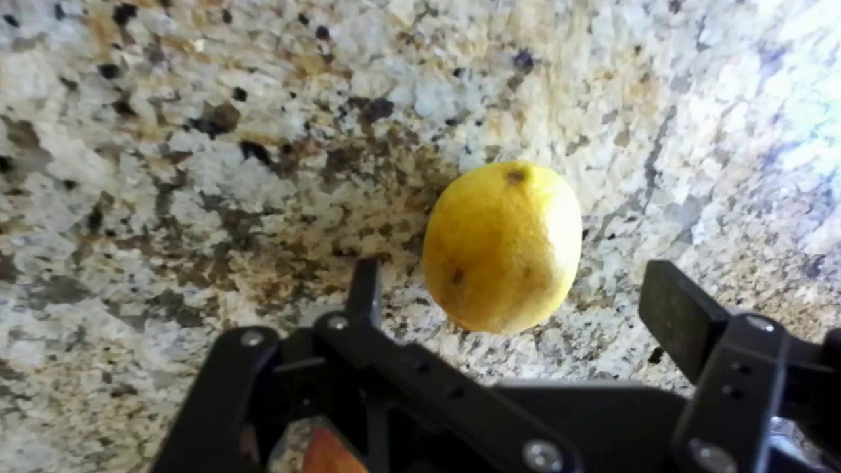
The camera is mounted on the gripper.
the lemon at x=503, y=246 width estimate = 57 mm.
